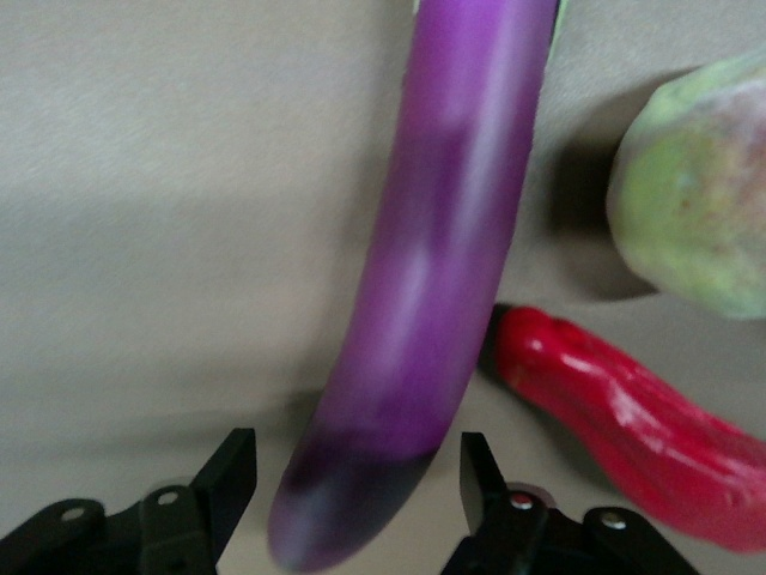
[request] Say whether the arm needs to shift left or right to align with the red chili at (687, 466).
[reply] right
